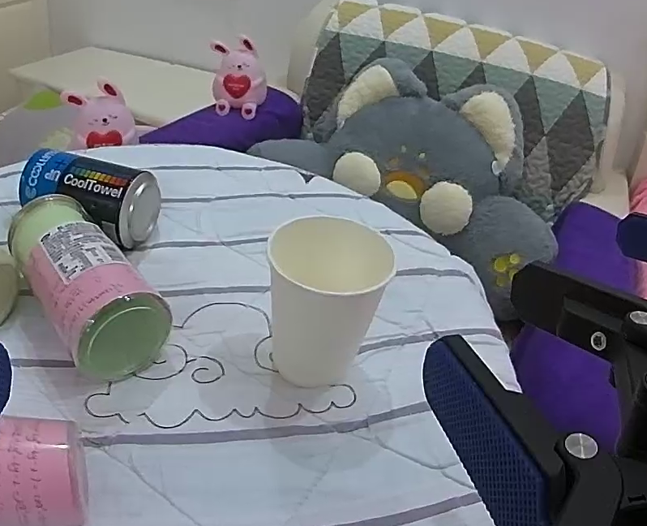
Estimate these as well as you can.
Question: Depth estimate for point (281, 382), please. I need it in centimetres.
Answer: 30.7 cm

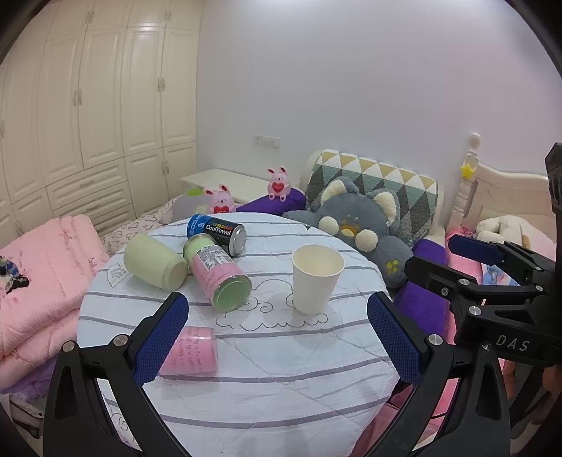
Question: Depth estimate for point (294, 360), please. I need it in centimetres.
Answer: 23.6 cm

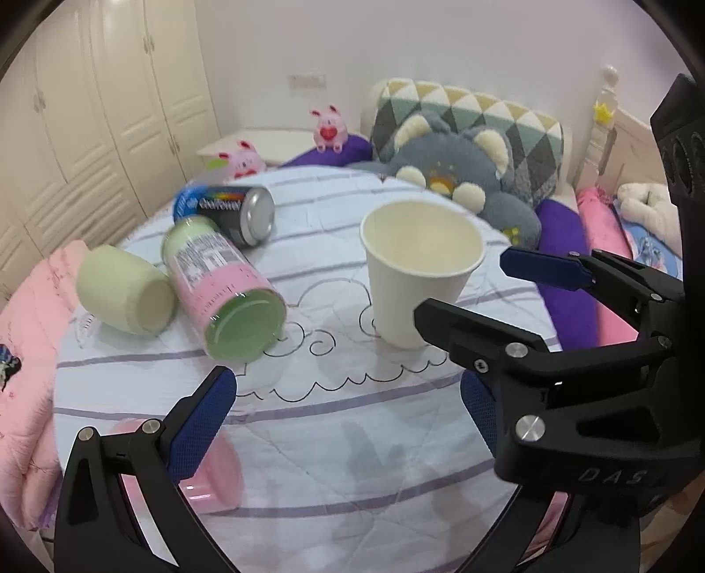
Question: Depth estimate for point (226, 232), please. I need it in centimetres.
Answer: 25.4 cm

